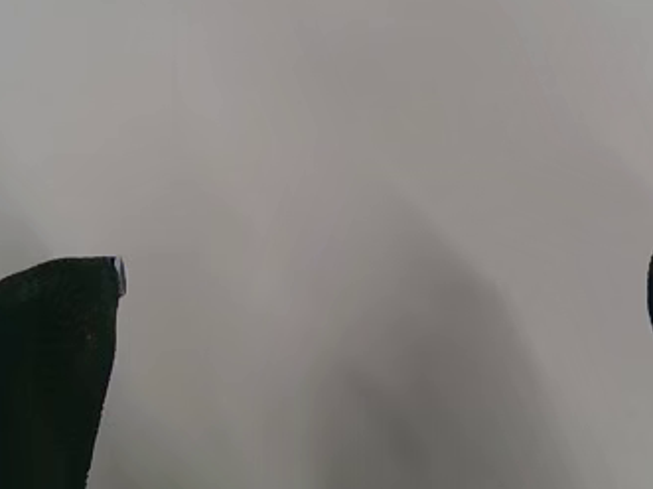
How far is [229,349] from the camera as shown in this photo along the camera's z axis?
12.5cm

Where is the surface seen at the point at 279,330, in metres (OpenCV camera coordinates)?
(-0.008, 0.014, 0.128)

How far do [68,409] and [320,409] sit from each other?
0.153 ft

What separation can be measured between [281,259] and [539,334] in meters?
0.045

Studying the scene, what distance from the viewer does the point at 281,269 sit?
13.5cm

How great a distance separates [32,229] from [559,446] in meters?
0.093

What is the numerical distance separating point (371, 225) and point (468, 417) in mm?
39

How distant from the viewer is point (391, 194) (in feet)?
0.475

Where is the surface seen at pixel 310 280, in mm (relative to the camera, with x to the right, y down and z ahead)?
(-3, 6, 134)

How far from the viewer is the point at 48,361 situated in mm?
79

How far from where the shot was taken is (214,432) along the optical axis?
0.386 ft

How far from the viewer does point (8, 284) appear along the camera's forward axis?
82mm

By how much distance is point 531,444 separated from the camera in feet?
0.382

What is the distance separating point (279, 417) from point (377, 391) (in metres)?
0.016

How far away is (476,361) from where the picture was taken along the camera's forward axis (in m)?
0.125

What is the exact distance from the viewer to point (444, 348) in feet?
0.415

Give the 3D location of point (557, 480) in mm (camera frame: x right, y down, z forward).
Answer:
(34, 35, 113)
